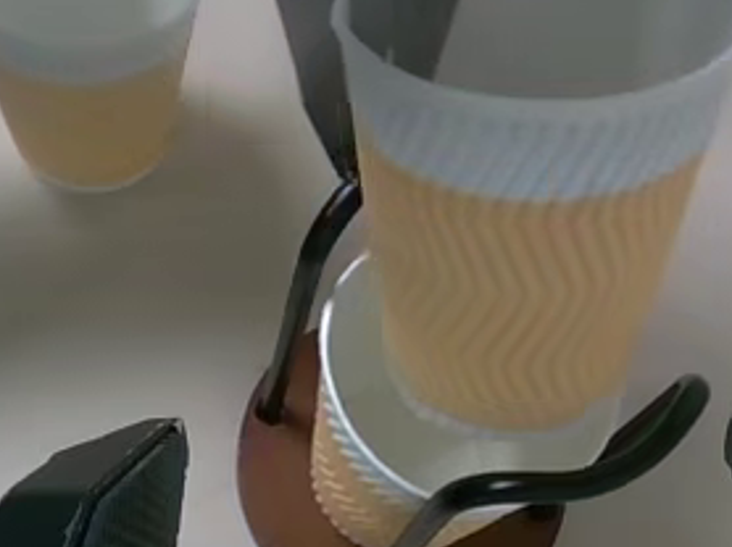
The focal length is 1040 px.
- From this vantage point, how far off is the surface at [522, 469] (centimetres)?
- 23.9 cm
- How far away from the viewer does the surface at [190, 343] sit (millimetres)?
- 339 mm
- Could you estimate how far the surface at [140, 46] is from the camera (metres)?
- 0.306 m
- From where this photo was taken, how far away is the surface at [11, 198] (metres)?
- 0.354 m
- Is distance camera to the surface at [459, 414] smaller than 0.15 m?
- nope
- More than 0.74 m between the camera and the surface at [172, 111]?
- nope
